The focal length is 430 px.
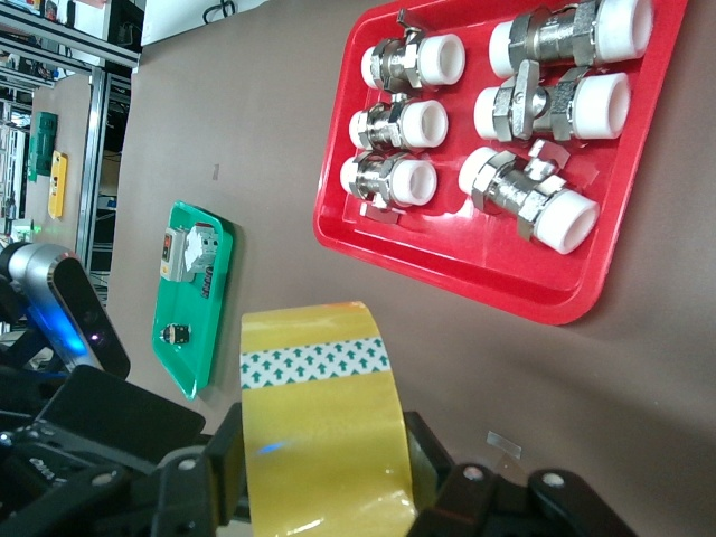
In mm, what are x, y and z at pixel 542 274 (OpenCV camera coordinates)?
(142, 3, 338)

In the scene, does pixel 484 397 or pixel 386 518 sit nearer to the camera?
pixel 386 518

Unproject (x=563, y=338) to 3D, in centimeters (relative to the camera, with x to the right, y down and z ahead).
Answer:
(15.4, 5.2, 32.7)

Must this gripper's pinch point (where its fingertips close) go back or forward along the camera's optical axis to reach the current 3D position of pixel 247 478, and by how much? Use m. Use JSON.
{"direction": "back", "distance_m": 0.026}

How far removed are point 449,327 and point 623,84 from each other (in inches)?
9.16

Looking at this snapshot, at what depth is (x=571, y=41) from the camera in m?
0.289

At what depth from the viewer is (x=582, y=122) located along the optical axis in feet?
0.934

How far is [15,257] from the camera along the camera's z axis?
0.219 meters

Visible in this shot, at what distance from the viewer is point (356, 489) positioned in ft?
0.483

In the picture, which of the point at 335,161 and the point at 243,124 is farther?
the point at 243,124

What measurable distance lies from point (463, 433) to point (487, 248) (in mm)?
167

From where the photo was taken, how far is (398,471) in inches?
5.72

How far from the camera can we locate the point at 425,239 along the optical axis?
0.429 m

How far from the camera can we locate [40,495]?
180 mm

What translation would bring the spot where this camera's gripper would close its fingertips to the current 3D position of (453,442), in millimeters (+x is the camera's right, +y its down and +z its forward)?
(96, 98, 232)

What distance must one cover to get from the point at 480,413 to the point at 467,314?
0.086m

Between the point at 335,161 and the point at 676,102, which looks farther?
the point at 335,161

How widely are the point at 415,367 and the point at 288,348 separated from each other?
289 mm

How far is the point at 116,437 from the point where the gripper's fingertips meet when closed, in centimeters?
10.2

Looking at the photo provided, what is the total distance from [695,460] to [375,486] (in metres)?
0.238

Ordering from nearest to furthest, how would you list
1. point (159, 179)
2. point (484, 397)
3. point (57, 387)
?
point (57, 387) < point (484, 397) < point (159, 179)

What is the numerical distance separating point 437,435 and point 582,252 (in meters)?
0.214

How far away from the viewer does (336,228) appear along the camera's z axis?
1.688 feet

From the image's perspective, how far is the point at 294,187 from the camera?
607 mm

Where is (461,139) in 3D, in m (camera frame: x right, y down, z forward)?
(0.093, -0.122, 0.402)

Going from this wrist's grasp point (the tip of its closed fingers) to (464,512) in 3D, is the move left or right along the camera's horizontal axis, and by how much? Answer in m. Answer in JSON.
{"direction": "right", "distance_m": 0.034}

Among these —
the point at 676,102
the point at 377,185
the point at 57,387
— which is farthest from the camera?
the point at 377,185
